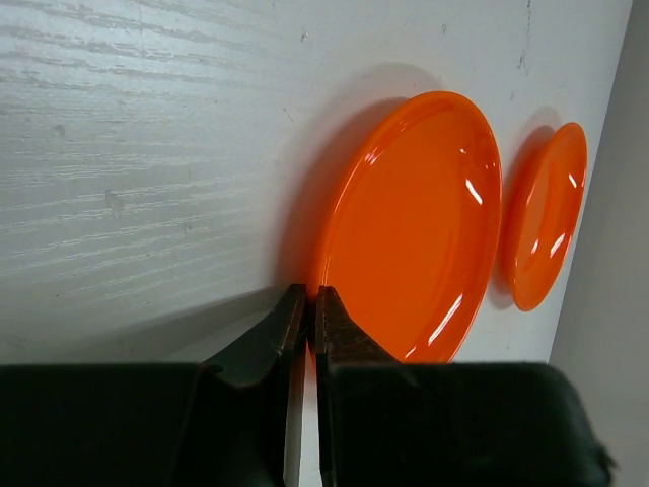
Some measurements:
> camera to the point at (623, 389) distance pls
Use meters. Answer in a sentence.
The range from the camera to the point at (623, 389) is 0.531 meters.
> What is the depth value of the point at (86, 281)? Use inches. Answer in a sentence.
From where the picture was taken, the point at (86, 281) is about 3.8 inches away.
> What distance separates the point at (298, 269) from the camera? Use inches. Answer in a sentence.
The distance from the camera to the point at (298, 269) is 5.6 inches.
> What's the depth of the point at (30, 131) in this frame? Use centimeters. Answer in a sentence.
Along the camera's viewing axis, the point at (30, 131) is 8.1 centimeters out.
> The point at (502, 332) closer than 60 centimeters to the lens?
Yep.
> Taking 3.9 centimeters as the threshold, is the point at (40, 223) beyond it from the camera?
Yep.
